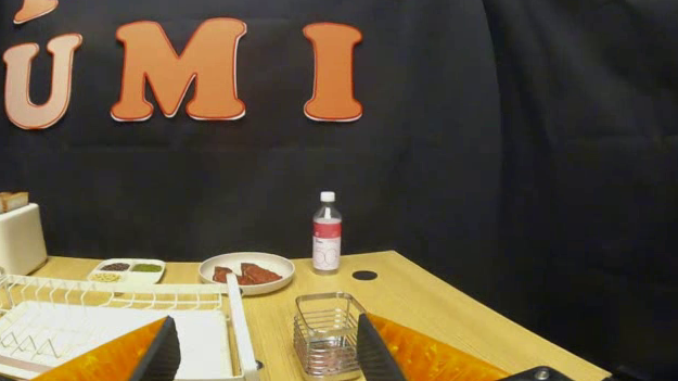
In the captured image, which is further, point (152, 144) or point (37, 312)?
point (152, 144)

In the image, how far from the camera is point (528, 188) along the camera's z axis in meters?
0.893

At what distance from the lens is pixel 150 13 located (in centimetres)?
72.7

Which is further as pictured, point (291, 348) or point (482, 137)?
point (482, 137)

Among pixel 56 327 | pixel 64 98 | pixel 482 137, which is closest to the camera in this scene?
pixel 56 327

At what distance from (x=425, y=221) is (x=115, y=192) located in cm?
83.7

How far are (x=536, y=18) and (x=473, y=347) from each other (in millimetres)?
931

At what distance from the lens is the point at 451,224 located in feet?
3.199

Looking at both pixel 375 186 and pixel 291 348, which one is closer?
pixel 291 348

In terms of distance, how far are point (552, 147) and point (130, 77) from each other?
111.4 cm

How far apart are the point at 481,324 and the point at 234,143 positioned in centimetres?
69.8

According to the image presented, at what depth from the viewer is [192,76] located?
0.783 metres

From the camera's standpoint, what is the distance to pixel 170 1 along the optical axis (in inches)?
28.98

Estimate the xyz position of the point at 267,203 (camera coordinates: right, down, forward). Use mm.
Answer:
(-178, 38, 874)

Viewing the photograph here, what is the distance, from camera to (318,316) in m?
0.514

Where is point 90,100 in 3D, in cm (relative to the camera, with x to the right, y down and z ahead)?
(-62.7, -26.8, 72.1)

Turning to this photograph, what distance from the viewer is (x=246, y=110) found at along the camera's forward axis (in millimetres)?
830

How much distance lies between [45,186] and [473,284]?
127.8 centimetres

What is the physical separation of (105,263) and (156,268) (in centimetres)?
13.3

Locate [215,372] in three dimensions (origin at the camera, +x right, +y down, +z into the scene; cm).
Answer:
(-12.9, 24.5, 34.2)

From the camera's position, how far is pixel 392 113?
92.4 cm

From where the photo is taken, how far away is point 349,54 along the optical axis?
2.871ft

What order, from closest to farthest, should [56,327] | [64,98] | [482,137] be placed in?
1. [56,327]
2. [64,98]
3. [482,137]
